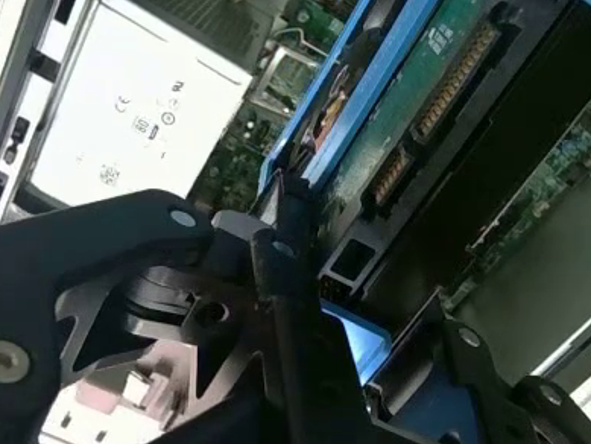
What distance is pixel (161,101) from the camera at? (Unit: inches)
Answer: ~11.9 in
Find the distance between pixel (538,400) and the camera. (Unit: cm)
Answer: ~11.1 cm
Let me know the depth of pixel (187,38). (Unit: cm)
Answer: ~28.7 cm
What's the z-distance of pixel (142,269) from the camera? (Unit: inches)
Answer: ~3.9 in
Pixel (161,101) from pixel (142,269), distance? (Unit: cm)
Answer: ~21.6 cm
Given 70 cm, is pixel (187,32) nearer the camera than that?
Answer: Yes
